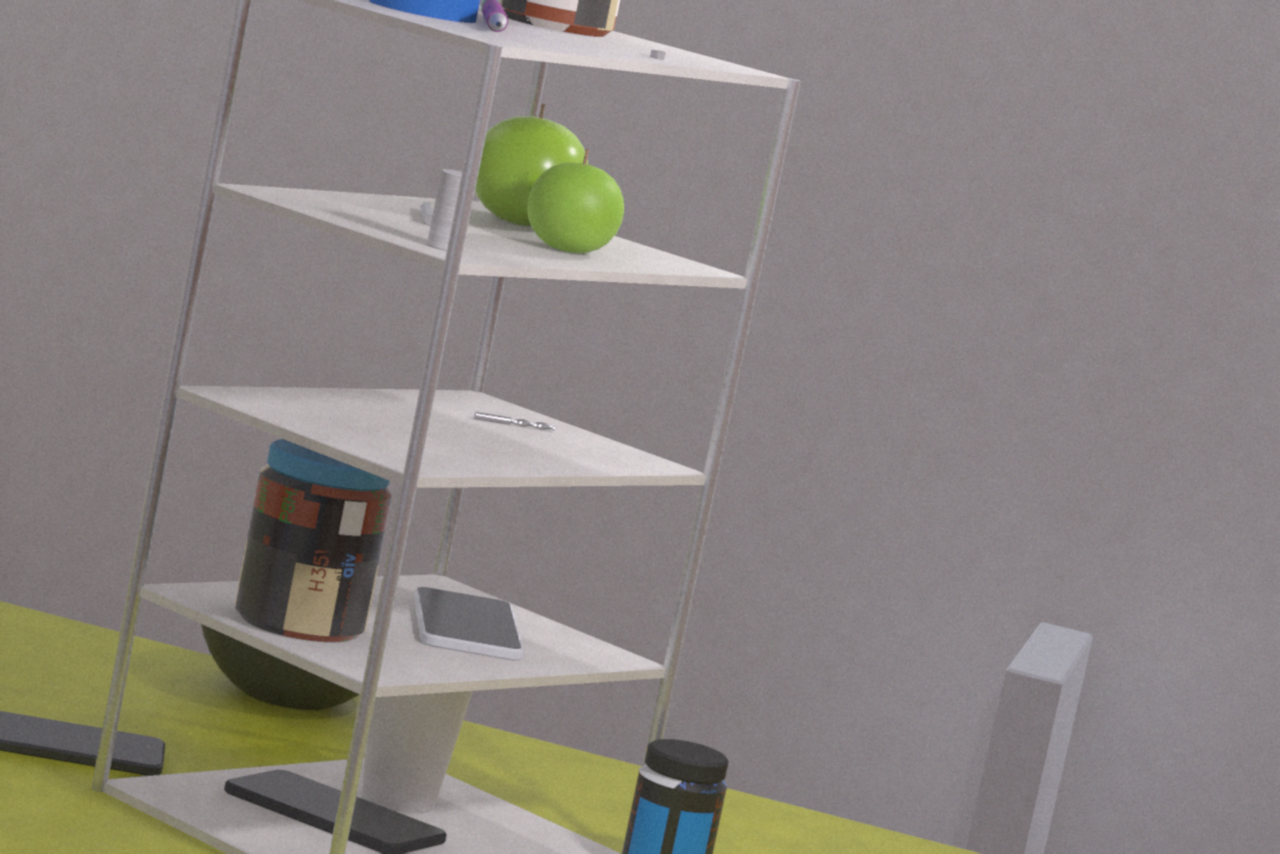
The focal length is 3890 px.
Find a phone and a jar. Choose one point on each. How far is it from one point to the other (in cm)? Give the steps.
Phone: pixel (467, 623), depth ≈ 266.6 cm
Jar: pixel (677, 799), depth ≈ 263.6 cm
Difference across the image ≈ 18.6 cm
Depth difference = 266.6 - 263.6 = 3.0 cm
Total distance = sqrt(difference across the image^2 + depth difference^2) = sqrt(18.6^2 + 3.0^2) = 18.8 cm
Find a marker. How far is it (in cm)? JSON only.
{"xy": [494, 15], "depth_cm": 250.0}
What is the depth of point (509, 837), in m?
2.705
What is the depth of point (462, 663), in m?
2.585
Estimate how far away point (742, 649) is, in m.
5.952
